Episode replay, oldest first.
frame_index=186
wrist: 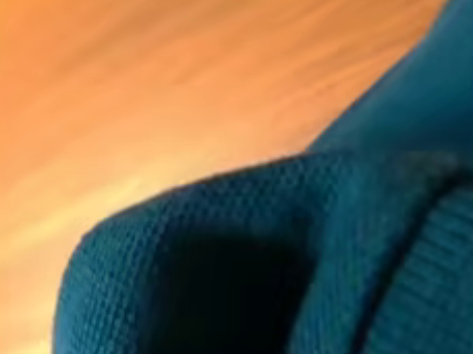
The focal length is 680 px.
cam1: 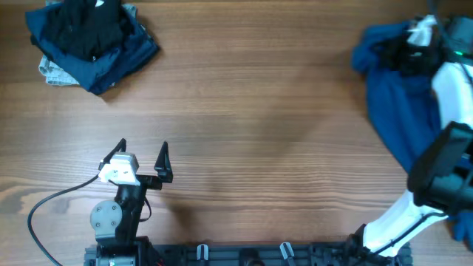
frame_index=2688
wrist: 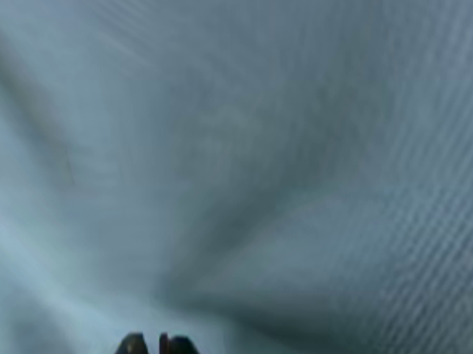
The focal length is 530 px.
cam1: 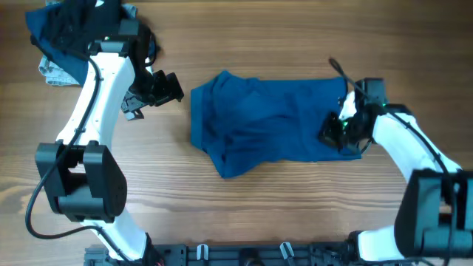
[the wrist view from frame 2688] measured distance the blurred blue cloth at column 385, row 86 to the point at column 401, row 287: 4 cm.
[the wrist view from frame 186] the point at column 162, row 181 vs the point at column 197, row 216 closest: The point at column 197, row 216.
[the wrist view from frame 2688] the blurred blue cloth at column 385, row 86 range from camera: 10 cm.
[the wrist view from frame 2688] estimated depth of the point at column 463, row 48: 9 cm.
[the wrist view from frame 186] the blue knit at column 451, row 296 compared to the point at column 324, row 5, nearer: The blue knit at column 451, row 296.
